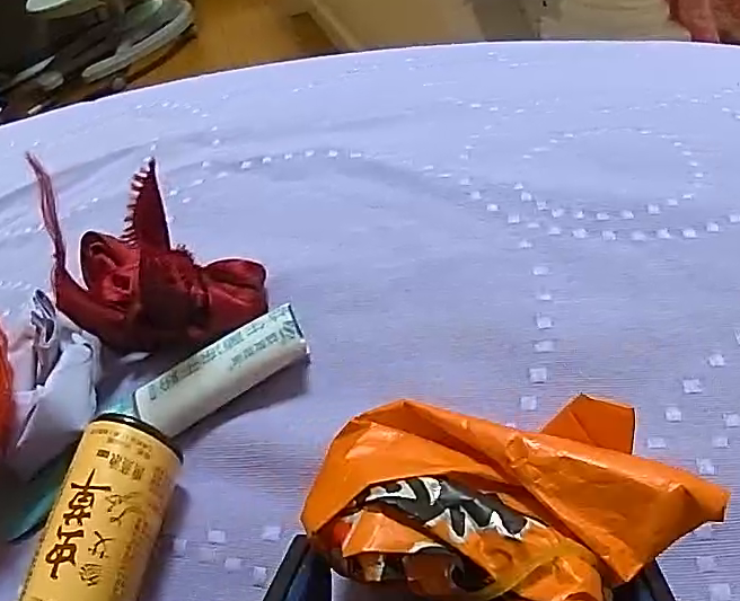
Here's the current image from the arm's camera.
[request] The crumpled orange plastic bag located at 504,512 nearer to the lens than the purple-covered bed located at 583,196? Write 1 for yes and 0 for no.
[reply] 1
[request] Tell me how far into the scene the surface at 340,186 sits, measured from the camera. A rough figure will do. Answer in a sentence.
[reply] The camera is separated from the surface at 340,186 by 23 cm.
[request] I want the one farther from the camera, the surface at 608,303 or the surface at 455,153. Answer in a sentence.
[reply] From the camera's viewpoint, the farther of the surface at 608,303 and the surface at 455,153 is the surface at 455,153.
[request] How far is it from the surface at 387,319 over to the purple-covered bed located at 583,196? A rough figure will do. Answer in a sentence.
[reply] Going straight from the surface at 387,319 to the purple-covered bed located at 583,196 covers 7 cm.
[request] For this image, determine the depth of the surface at 533,248. A rough figure will do. Answer in a sentence.
[reply] The range from the camera to the surface at 533,248 is 18 cm.
